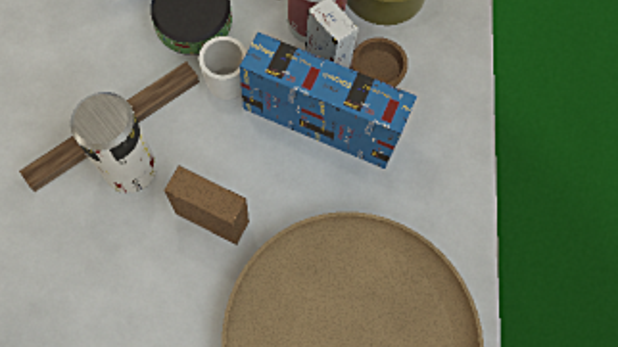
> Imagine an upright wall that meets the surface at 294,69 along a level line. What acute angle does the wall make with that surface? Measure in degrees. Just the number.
90
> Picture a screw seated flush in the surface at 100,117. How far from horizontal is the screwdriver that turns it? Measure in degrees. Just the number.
90
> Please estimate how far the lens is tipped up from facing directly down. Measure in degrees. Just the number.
18
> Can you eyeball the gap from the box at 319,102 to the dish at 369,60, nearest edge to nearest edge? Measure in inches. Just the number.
1.2
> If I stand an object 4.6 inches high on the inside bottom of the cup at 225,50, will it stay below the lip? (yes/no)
no
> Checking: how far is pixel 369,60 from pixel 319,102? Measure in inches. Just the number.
5.6
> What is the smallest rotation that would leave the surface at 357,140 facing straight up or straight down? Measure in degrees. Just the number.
90
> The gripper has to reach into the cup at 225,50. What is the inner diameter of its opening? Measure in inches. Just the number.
1.5
